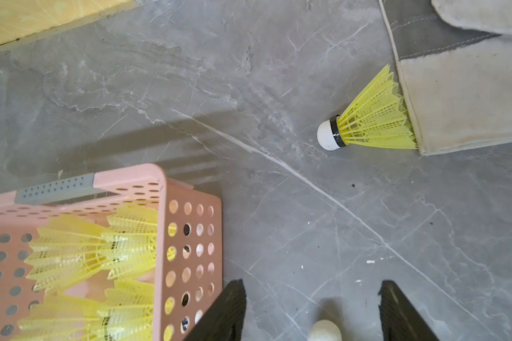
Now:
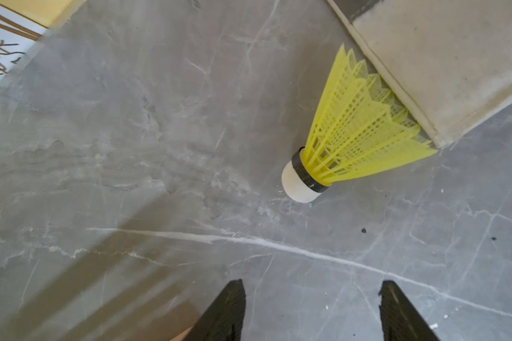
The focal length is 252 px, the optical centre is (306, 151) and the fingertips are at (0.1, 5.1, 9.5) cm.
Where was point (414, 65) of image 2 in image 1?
[426, 101]
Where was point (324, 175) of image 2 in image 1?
[347, 138]
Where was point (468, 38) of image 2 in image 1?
[464, 100]
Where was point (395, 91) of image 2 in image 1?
[409, 111]
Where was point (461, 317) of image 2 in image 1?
[390, 263]
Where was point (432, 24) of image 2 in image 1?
[447, 83]
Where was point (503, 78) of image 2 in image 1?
[474, 130]
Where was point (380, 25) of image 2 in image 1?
[416, 70]
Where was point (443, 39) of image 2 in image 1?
[449, 94]
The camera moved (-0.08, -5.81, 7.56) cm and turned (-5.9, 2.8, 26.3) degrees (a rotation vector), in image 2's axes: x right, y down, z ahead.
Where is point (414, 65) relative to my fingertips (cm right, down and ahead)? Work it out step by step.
Same point in image 1: (426, 101)
Lens distortion: small
Corrected for the turn = (426, 101) rotated by (5.9, -2.8, -26.3) degrees = (375, 29)
Shift in x = 375 - 414 = -39 px
Pixels from centre = 375 - 306 = 69 px
Depth = (focal length × move right - pixels from centre × move ahead) / shift = (252 × (-0.08) - 69 × 7.56) / (-39) = (-20.16 - 521.64) / (-39) = -541.8 / (-39) = 13.9 cm
Right of the camera ≈ 5.9 cm
Down from the camera ≈ -4.4 cm
From the fingertips = (right, down, depth) - fingertips = (5.9, -4.4, 13.9) - (0.1, 5.1, 9.5) = (5.8, -9.5, 4.4) cm
Between the fingers? no
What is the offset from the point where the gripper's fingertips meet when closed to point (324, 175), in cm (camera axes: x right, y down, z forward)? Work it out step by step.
Same point in image 1: (347, 138)
Lens distortion: small
Corrected for the turn = (347, 138) rotated by (5.9, -2.8, -26.3) degrees = (319, 99)
Shift in y = 99 - 175 = -76 px
Pixels from centre = 99 - 151 = -52 px
Depth = (focal length × move down - pixels from centre × move ahead) / shift = (252 × (-5.81) - (-52) × 7.56) / (-76) = (-1464.12 - (-393.12)) / (-76) = -1071 / (-76) = 14.1 cm
Right of the camera = (x - centre x) × depth / focal length = (324 - 306) × 14.1 / 252 = 1.0 cm
Down from the camera = (y - centre y) × depth / focal length = (175 - 151) × 14.1 / 252 = 1.3 cm
From the fingertips = (right, down, depth) - fingertips = (1.0, 1.3, 14.1) - (0.1, 5.1, 9.5) = (0.9, -3.8, 4.6) cm
Between the fingers? no
